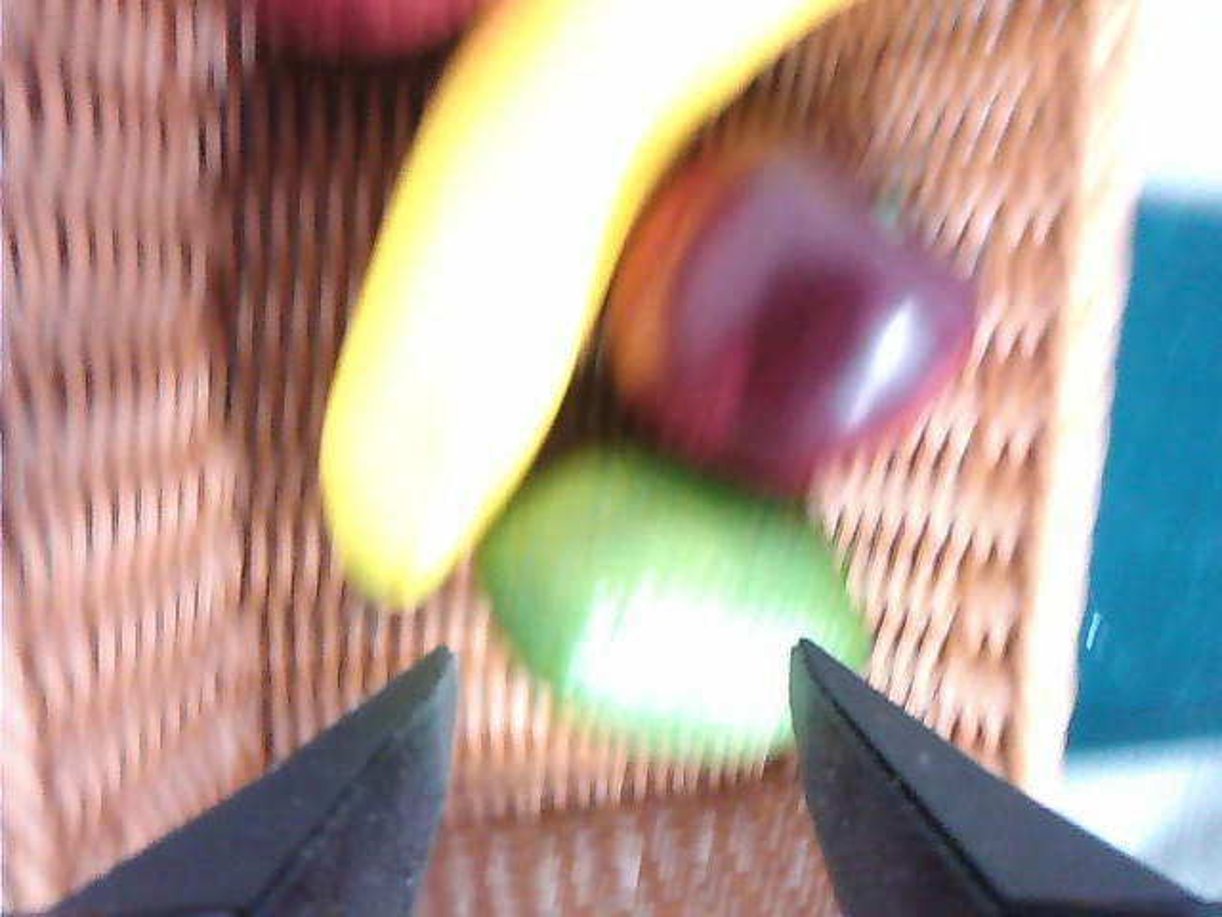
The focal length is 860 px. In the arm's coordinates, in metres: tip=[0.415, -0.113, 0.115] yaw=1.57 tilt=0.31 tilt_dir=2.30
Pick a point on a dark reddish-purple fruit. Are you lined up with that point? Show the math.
Dark reddish-purple fruit: at (802, 316)
Going straight down, the gripper lands at: (583, 591)
Error right in the picture: about 0.033 m
Error up in the picture: about 0.049 m
Picture right, in the arm's axes = (cos(yaw), sin(yaw)) = (cos(1.57), sin(1.57)) = (0.001, 1.000)
Picture up, in the arm's axes = (-sin(yaw), cos(yaw)) = (-1.000, 0.001)
Move = error right * picture right + error up * picture up = 0.033 * (0.001, 1.000) + 0.049 * (-1.000, 0.001) = (-0.049, 0.033) m
Goal = tip + move = (0.415, -0.113) + (-0.049, 0.033) = (0.366, -0.080) m
Length of the move = sqrt((-0.049)^2 + 0.033^2) = 0.059 m
Lined up (within 0.02 m)? 0.059 >= 0.02, so no
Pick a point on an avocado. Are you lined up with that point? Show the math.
Avocado: at (671, 604)
Going straight down, the gripper lands at: (583, 591)
Error right in the picture: about 0.016 m
Error up in the picture: about -0.003 m
Picture right, in the arm's axes = (cos(yaw), sin(yaw)) = (cos(1.57), sin(1.57)) = (0.001, 1.000)
Picture up, in the arm's axes = (-sin(yaw), cos(yaw)) = (-1.000, 0.001)
Move = error right * picture right + error up * picture up = 0.016 * (0.001, 1.000) + (-0.003) * (-1.000, 0.001) = (0.003, 0.016) m
Goal = tip + move = (0.415, -0.113) + (0.003, 0.016) = (0.418, -0.097) m
Length of the move = sqrt(0.003^2 + 0.016^2) = 0.016 m
Lined up (within 0.02 m)? 0.016 < 0.02, so yes
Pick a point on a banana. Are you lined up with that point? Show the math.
Banana: at (495, 249)
Going straight down, the gripper lands at: (583, 591)
Error right in the picture: about -0.015 m
Error up in the picture: about 0.060 m
Picture right, in the arm's axes = (cos(yaw), sin(yaw)) = (cos(1.57), sin(1.57)) = (0.001, 1.000)
Picture up, in the arm's axes = (-sin(yaw), cos(yaw)) = (-1.000, 0.001)
Move = error right * picture right + error up * picture up = -0.015 * (0.001, 1.000) + 0.060 * (-1.000, 0.001) = (-0.060, -0.015) m
Goal = tip + move = (0.415, -0.113) + (-0.060, -0.015) = (0.355, -0.128) m
Length of the move = sqrt((-0.060)^2 + (-0.015)^2) = 0.062 m
Lined up (within 0.02 m)? 0.062 >= 0.02, so no
